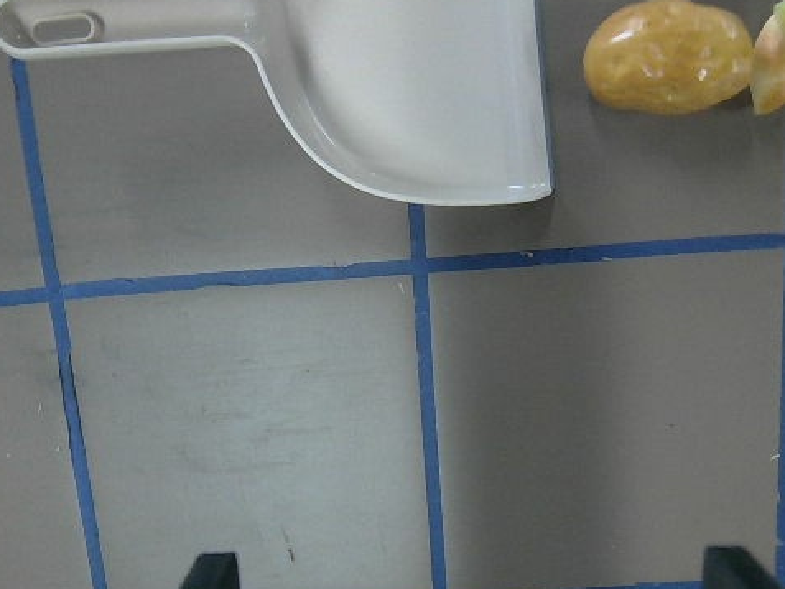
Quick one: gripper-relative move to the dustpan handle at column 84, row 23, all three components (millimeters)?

Roughly 189 millimeters left, 164 millimeters up and 274 millimeters forward.

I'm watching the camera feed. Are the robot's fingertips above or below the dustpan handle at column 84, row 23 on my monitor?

The robot's fingertips appear below the dustpan handle at column 84, row 23 in the photo.

